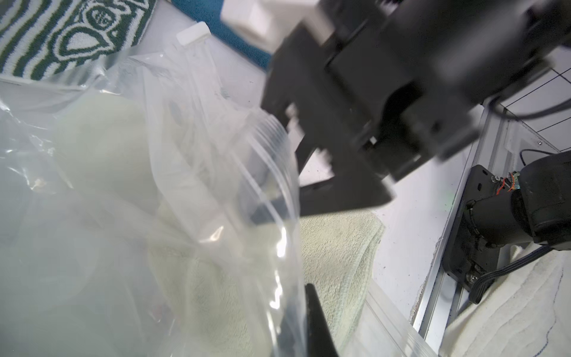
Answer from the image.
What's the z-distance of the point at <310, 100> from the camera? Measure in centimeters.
7.9 centimeters
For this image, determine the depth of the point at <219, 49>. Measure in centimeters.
29.5 centimeters
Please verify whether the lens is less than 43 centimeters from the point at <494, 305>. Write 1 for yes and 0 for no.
1
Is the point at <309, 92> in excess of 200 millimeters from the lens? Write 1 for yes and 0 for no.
0
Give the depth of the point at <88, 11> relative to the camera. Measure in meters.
0.246 meters
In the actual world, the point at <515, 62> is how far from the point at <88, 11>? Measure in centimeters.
40.7 centimeters
